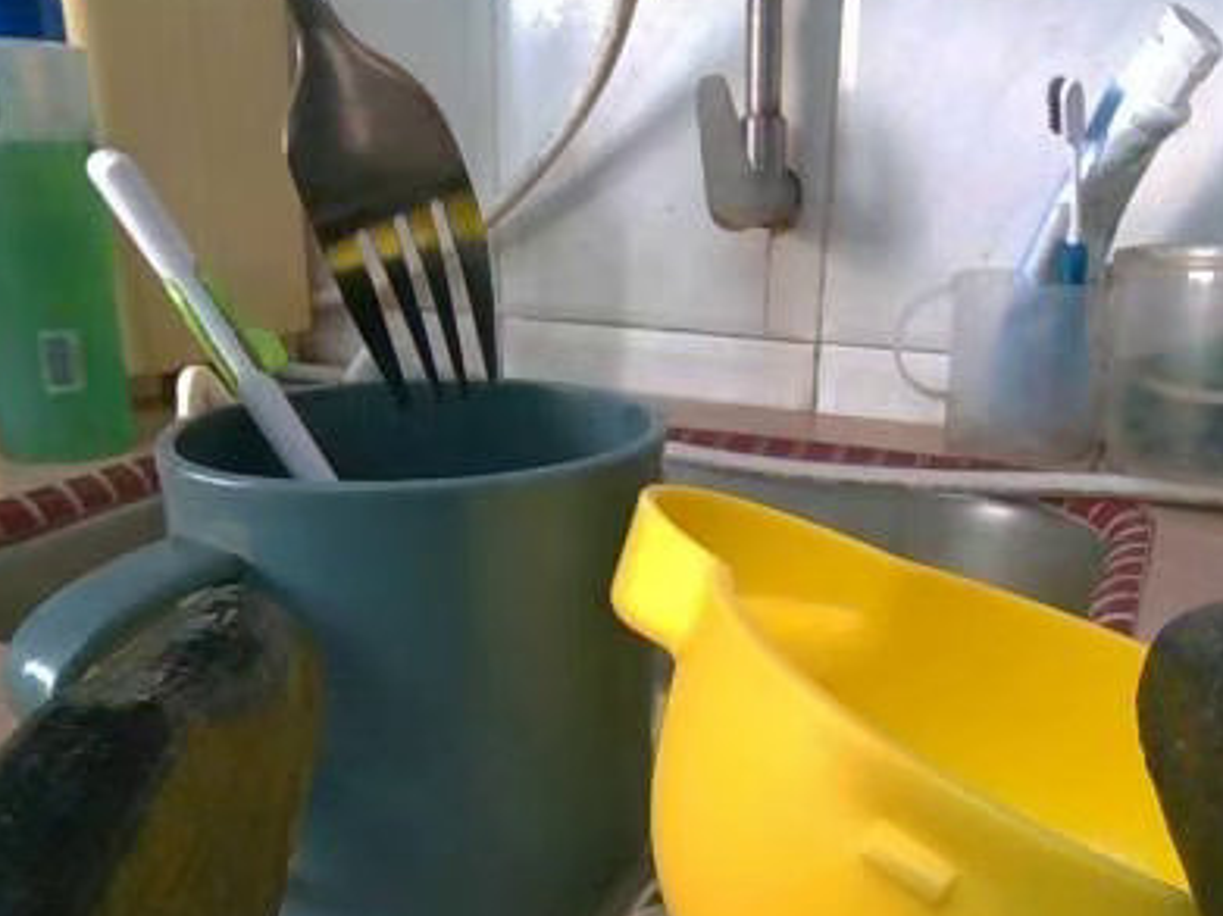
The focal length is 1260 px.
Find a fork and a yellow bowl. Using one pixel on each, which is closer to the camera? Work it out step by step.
Fork: pixel (370, 148), depth ≈ 22.1 cm
Yellow bowl: pixel (927, 886), depth ≈ 11.0 cm
Depths: 11.0 < 22.1
Closer to the camera: yellow bowl
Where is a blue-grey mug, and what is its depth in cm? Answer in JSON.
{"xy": [473, 814], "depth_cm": 19.6}
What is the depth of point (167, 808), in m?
0.071
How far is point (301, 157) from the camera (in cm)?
21.8
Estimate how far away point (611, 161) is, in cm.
67.0
